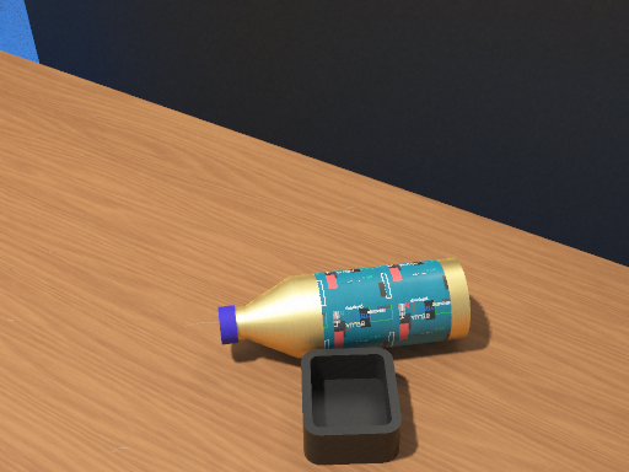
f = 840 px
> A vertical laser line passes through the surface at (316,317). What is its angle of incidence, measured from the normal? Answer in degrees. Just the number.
49
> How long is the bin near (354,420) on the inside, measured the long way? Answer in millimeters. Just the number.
66
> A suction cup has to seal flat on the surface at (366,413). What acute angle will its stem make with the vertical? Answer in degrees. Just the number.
0
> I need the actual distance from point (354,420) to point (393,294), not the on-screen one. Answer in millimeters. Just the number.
100
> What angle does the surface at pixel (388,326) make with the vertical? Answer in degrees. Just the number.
17
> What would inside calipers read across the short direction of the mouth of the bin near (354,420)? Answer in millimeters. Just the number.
56
